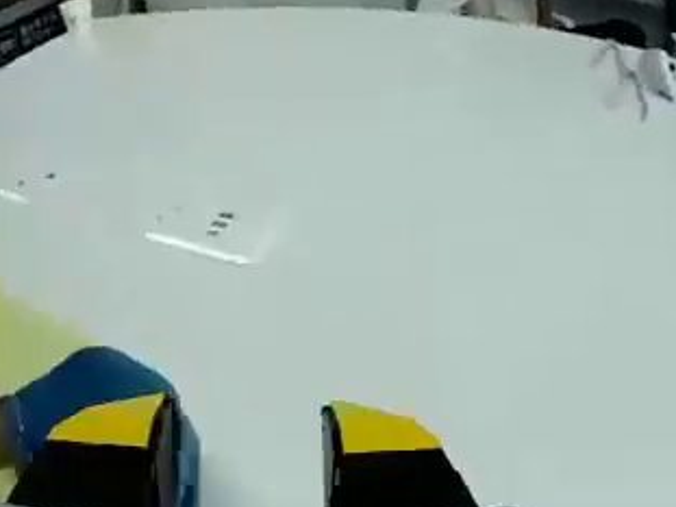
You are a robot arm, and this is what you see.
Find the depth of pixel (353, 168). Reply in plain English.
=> Roughly 14.9 inches from the viewpoint.
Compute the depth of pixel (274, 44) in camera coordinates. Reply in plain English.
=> The camera is 24.2 inches from pixel (274, 44).
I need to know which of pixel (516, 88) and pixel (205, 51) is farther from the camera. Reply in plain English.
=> My answer is pixel (205, 51).
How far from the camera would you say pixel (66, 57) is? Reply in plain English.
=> Close to 26.5 inches.
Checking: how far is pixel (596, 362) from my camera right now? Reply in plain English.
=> I'd say 9.4 inches.
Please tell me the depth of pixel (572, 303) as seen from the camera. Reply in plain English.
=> About 10.6 inches.
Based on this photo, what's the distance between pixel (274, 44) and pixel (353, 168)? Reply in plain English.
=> Roughly 13.6 inches.
